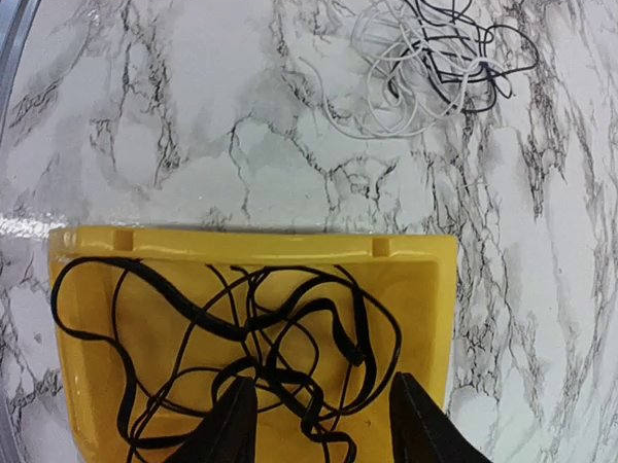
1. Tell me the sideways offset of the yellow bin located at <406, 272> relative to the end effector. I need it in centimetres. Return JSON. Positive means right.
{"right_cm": 3.7}
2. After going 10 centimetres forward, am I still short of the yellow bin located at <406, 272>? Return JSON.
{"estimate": false}
